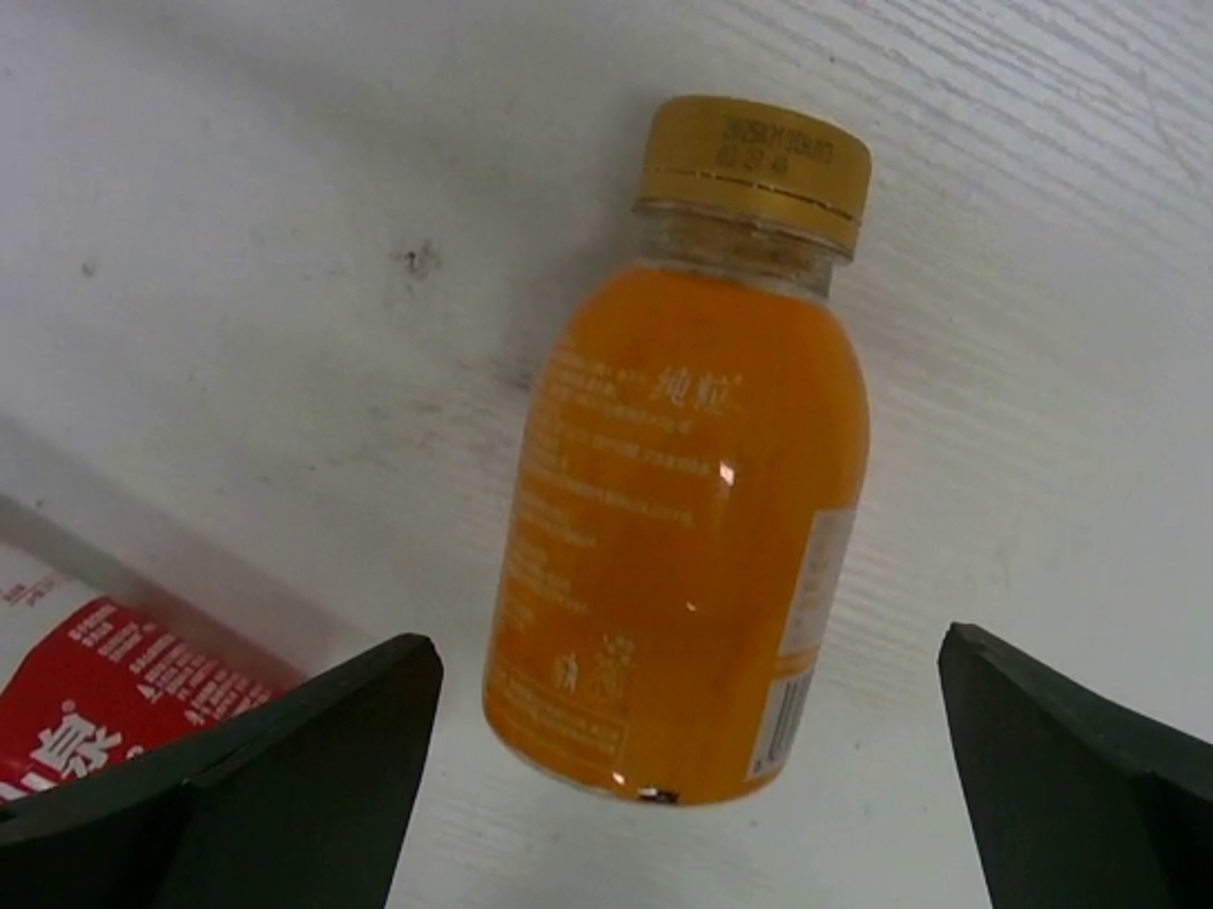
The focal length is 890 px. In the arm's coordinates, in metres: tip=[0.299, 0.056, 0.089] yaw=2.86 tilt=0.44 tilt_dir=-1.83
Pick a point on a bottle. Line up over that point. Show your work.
Bottle: pixel (696, 446)
Where the gripper would land: (687, 650)
Offset right in the picture ≈ 0.003 m
Offset up in the picture ≈ 0.036 m
Picture right, in the arm's axes = (cos(yaw), sin(yaw)) = (cos(2.86), sin(2.86)) = (-0.961, 0.278)
Picture up, in the arm's axes = (-sin(yaw), cos(yaw)) = (-0.278, -0.961)
Move = offset right · picture right + offset up · picture up = 0.003 · (-0.961, 0.278) + 0.036 · (-0.278, -0.961) = (-0.013, -0.034) m
Target = tip + move = (0.299, 0.056) + (-0.013, -0.034) = (0.286, 0.022) m
Distance to move = √((-0.013)² + (-0.034)²) = 0.036 m
Lined up before moving (within 0.02 m)? 0.036 ≥ 0.02, so no
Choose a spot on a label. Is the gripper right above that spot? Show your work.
Label: pixel (830, 535)
Where the gripper would land: (687, 650)
Offset right in the picture ≈ 0.024 m
Offset up in the picture ≈ 0.018 m
Picture right, in the arm's axes = (cos(yaw), sin(yaw)) = (cos(2.86), sin(2.86)) = (-0.961, 0.278)
Picture up, in the arm's axes = (-sin(yaw), cos(yaw)) = (-0.278, -0.961)
Move = offset right · picture right + offset up · picture up = 0.024 · (-0.961, 0.278) + 0.018 · (-0.278, -0.961) = (-0.028, -0.011) m
Target = tip + move = (0.299, 0.056) + (-0.028, -0.011) = (0.271, 0.045) m
Distance to move = √((-0.028)² + (-0.011)²) = 0.030 m
Lined up (within 0.02 m)? 0.030 ≥ 0.02, so no
